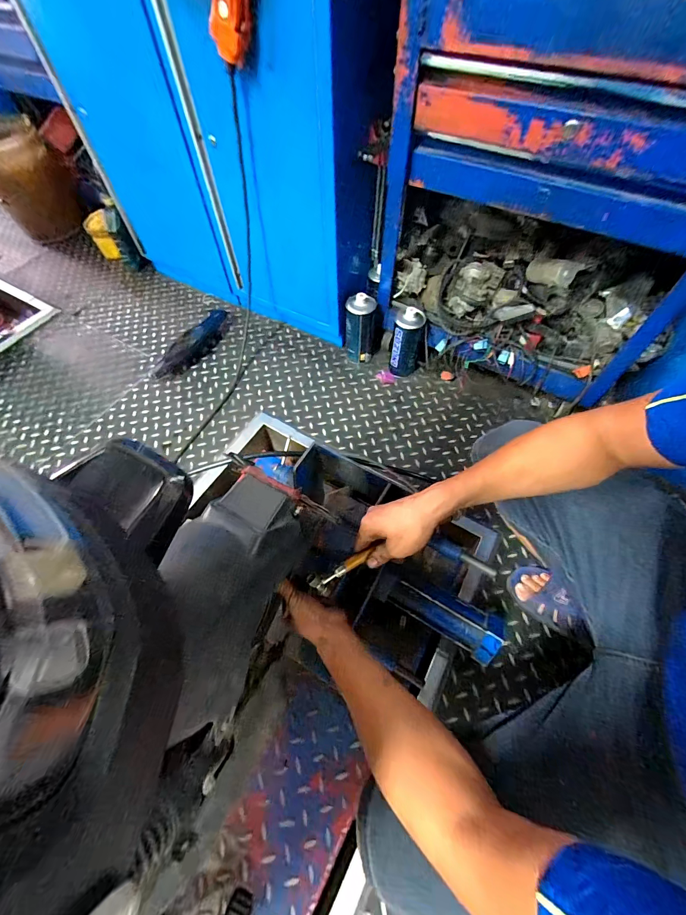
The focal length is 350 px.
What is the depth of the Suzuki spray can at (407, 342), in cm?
104.8
